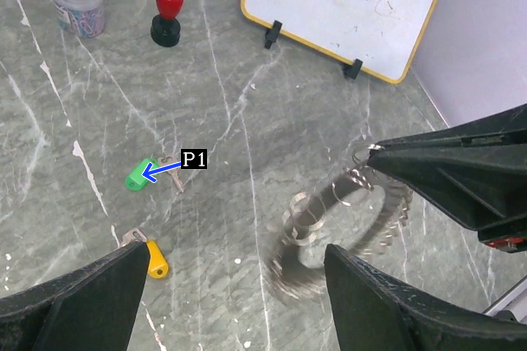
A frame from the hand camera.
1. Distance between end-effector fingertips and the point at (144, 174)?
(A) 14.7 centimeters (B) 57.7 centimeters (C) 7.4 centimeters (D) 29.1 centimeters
D
